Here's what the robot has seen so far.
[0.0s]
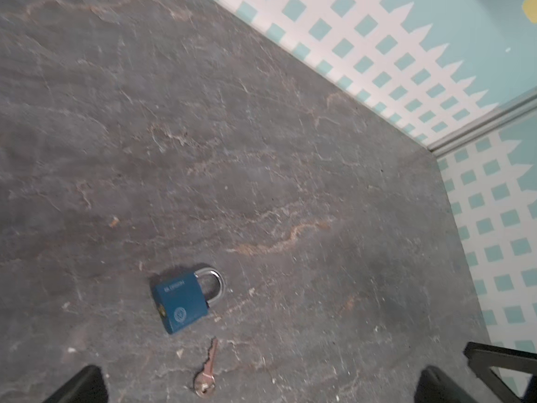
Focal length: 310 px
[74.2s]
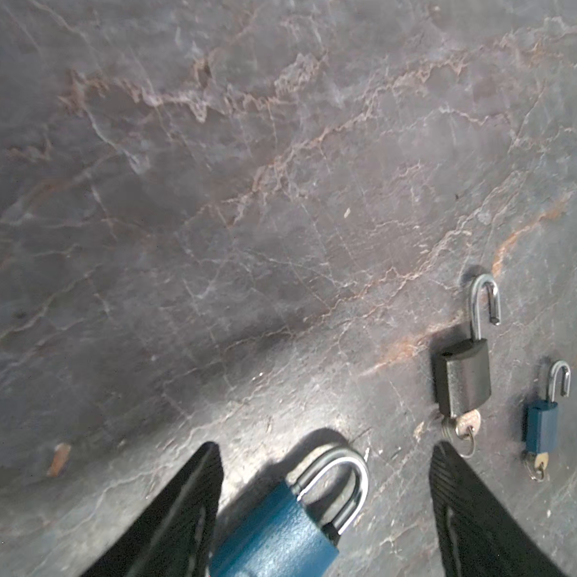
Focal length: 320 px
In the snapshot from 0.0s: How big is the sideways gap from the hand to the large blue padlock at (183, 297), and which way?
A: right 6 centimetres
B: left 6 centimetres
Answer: B
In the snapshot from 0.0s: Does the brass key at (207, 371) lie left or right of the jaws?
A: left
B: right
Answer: A
